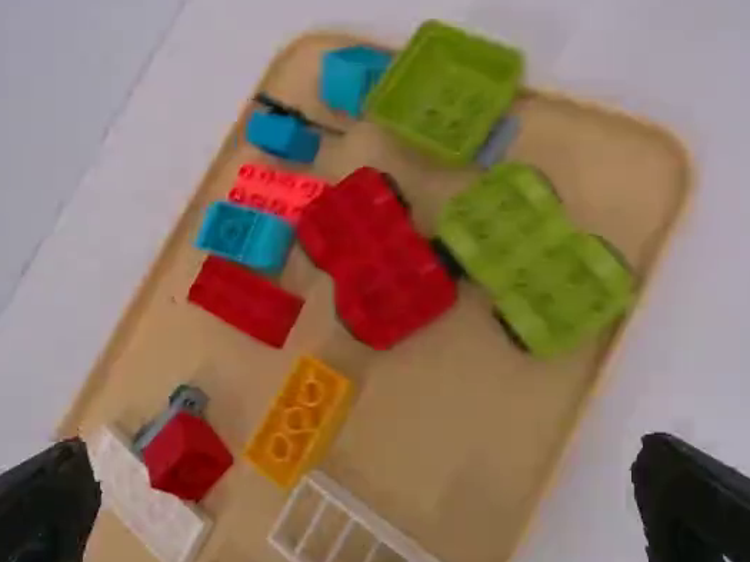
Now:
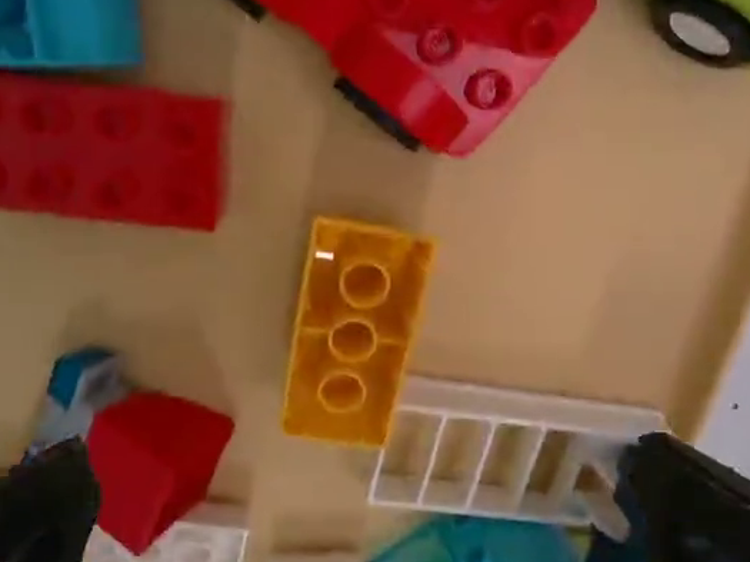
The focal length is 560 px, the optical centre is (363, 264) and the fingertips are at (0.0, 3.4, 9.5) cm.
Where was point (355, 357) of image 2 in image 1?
[292, 430]
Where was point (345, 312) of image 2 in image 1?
[296, 404]
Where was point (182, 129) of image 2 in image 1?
[275, 299]
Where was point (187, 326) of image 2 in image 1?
[240, 396]
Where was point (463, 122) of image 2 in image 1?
[381, 335]
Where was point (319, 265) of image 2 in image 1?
[296, 375]
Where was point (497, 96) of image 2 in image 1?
[400, 329]
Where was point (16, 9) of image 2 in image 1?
[242, 242]
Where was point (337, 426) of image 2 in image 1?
[270, 467]
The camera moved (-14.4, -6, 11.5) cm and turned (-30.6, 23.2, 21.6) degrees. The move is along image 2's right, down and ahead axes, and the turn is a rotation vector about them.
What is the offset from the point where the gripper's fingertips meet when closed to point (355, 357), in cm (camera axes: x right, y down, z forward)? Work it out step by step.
Same point in image 1: (292, 430)
Lens distortion: small
With the camera's turn undone = (292, 430) rotated by (30.6, -23.2, -21.6) degrees = (58, 192)
Parallax in x = 58 - 355 = -297 px
Pixels from centre = 58 - 363 = -305 px
Depth = (focal length · move right - pixels from centre · move ahead) / parallax = (560 · (-14.4) - (-305) · 11.5) / (-297) = (-8064 - (-3507.5)) / (-297) = -4556.5 / (-297) = 15.3 cm
Right of the camera = (x - centre x) · depth / focal length = (355 - 363) · 15.3 / 560 = -0.2 cm
Down from the camera = (y - centre y) · depth / focal length = (357 - 264) · 15.3 / 560 = 2.5 cm
From the fingertips = (right, down, depth) - fingertips = (-0.2, 2.5, 15.3) - (0.0, 3.4, 9.5) = (-0.2, -0.9, 5.8) cm
Between the fingers? no
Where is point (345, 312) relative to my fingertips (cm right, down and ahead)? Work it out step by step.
Same point in image 1: (296, 404)
Lens distortion: small
With the camera's turn undone = (296, 404) rotated by (30.6, -23.2, -21.6) degrees = (46, 165)
Parallax in x = 46 - 345 = -299 px
Pixels from centre = 46 - 363 = -317 px
Depth = (focal length · move right - pixels from centre · move ahead) / parallax = (560 · (-14.4) - (-317) · 11.5) / (-299) = (-8064 - (-3645.5)) / (-299) = -4418.5 / (-299) = 14.8 cm
Right of the camera = (x - centre x) · depth / focal length = (345 - 363) · 14.8 / 560 = -0.5 cm
Down from the camera = (y - centre y) · depth / focal length = (312 - 264) · 14.8 / 560 = 1.3 cm
From the fingertips = (right, down, depth) - fingertips = (-0.5, 1.3, 14.8) - (0.0, 3.4, 9.5) = (-0.5, -2.1, 5.3) cm
Between the fingers? no
